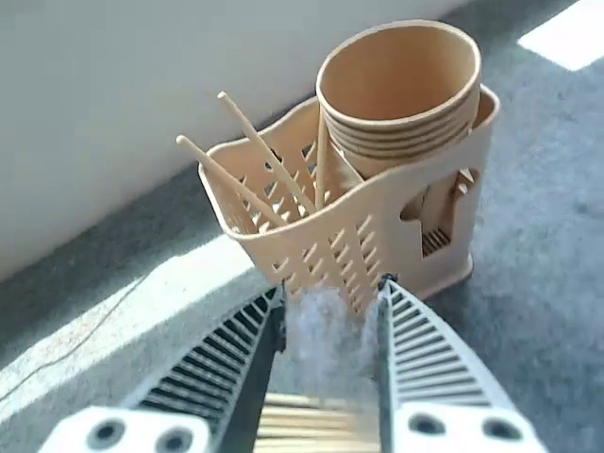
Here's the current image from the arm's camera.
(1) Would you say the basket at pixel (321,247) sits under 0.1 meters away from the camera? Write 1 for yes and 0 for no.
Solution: 0
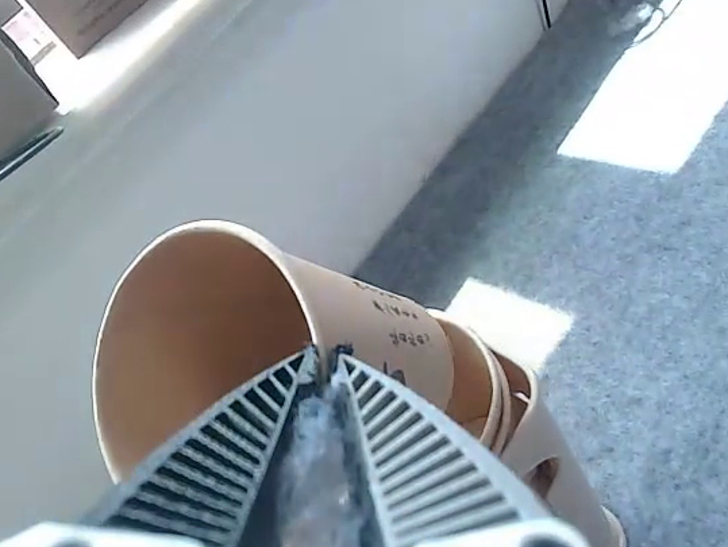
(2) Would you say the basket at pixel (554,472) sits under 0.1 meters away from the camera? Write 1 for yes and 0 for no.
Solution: 0
